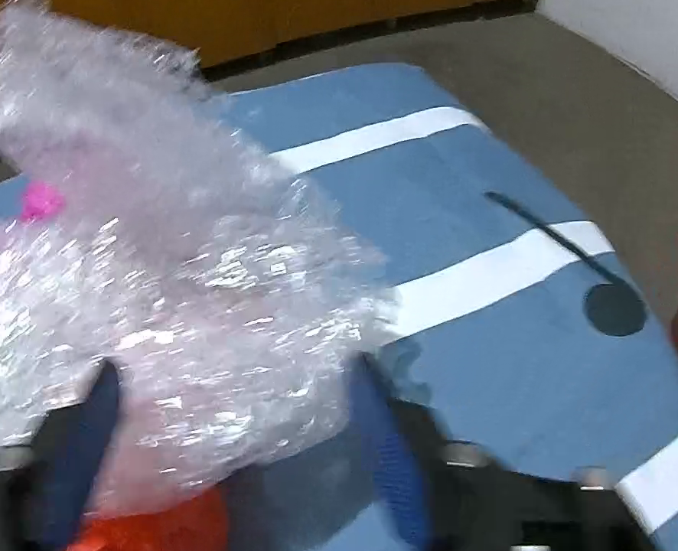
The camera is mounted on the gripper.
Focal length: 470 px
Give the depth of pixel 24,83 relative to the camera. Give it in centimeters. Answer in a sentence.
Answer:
The distance between the camera and pixel 24,83 comes out to 12.5 centimetres.
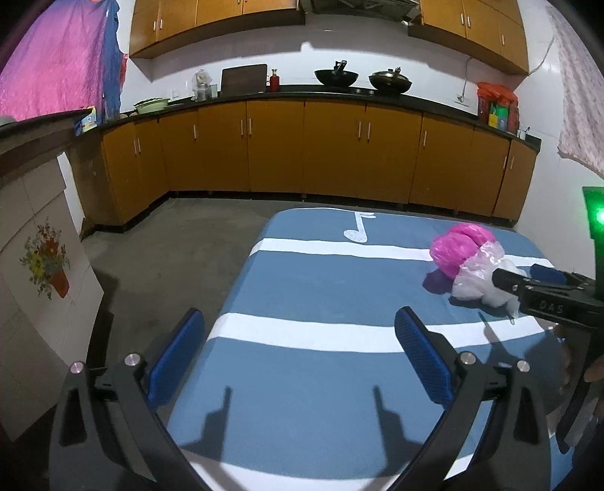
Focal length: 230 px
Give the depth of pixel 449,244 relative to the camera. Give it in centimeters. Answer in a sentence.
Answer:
The distance between the camera and pixel 449,244 comes out to 20.3 centimetres.
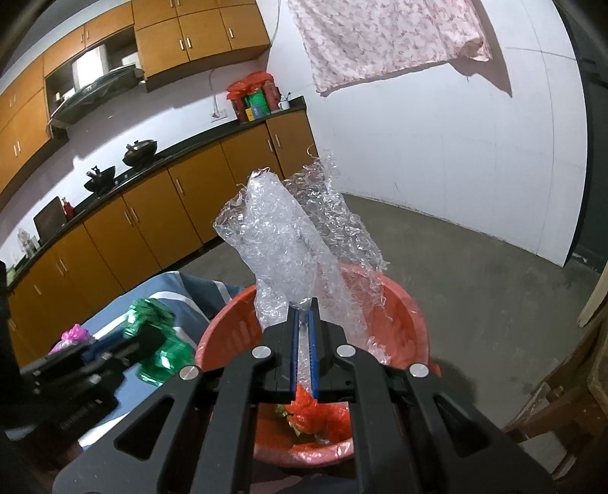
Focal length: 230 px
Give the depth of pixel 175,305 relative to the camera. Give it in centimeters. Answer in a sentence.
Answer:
The distance between the camera and pixel 175,305 comes out to 37.7 centimetres.
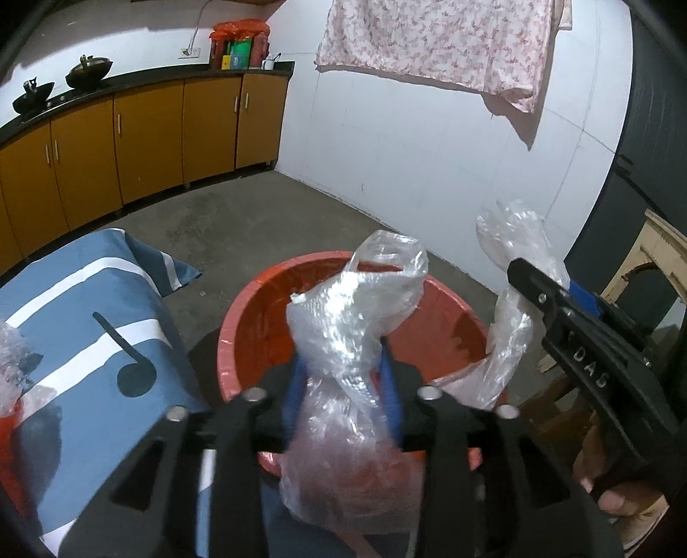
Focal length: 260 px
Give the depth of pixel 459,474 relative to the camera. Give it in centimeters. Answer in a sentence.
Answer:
The distance between the camera and pixel 459,474 comes out to 4.5 centimetres.
